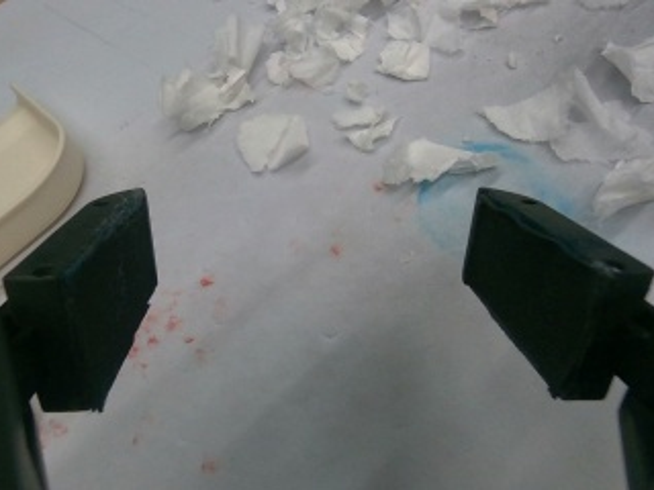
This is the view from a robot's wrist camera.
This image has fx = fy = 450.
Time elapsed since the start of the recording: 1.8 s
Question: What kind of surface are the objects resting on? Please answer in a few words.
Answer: A flat, pale, stained surface

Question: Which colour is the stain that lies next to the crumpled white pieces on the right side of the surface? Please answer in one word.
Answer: Blue

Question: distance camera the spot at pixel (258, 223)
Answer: around 0.161 m

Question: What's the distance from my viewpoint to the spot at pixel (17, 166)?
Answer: around 0.202 m

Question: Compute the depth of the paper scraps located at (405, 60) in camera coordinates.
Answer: around 0.193 m

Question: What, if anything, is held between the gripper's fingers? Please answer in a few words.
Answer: Nothing; the gripper is empty

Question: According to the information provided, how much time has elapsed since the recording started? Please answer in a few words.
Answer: 1.8 seconds

